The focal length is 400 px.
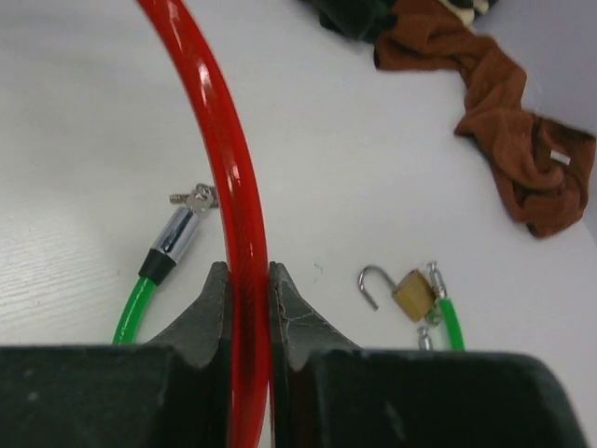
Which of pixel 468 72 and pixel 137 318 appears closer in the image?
pixel 137 318

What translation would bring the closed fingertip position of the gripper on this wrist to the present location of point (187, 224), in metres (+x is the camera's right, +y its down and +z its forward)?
(-0.064, -0.017, 0.138)

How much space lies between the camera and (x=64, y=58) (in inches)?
12.12

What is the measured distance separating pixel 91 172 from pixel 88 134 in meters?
0.032

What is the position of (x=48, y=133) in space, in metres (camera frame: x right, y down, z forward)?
(-0.186, -0.068, 0.282)

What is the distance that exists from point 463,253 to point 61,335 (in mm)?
369

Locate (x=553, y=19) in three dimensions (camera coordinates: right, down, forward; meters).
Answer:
(0.325, -0.263, 0.551)

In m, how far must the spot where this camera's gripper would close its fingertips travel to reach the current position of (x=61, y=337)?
0.172

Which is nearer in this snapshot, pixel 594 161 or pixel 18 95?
pixel 18 95

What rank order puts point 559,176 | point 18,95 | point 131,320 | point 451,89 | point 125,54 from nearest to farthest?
point 131,320, point 18,95, point 125,54, point 559,176, point 451,89

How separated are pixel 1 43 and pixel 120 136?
4.55 inches

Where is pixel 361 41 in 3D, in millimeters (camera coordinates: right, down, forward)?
(72, -212, 478)

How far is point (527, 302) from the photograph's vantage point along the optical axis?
44.2cm

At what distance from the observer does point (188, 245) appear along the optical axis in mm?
289

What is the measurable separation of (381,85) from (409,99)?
0.126ft

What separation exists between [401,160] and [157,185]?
25.6 cm

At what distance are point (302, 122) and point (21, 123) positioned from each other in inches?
9.42

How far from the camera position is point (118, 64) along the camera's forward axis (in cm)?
32.7

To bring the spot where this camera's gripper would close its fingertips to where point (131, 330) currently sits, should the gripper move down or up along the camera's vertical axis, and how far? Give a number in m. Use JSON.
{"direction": "down", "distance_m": 0.053}

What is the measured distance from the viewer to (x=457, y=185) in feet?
1.513

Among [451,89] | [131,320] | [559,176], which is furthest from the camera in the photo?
[451,89]

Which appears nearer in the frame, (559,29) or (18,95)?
(18,95)

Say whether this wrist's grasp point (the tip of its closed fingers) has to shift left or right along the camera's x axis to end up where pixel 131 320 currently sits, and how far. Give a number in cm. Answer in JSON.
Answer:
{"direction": "left", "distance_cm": 9.3}

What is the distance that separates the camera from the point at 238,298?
0.105 meters

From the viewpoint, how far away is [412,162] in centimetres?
44.2

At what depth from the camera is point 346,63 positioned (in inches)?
17.87

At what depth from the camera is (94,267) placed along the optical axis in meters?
0.264
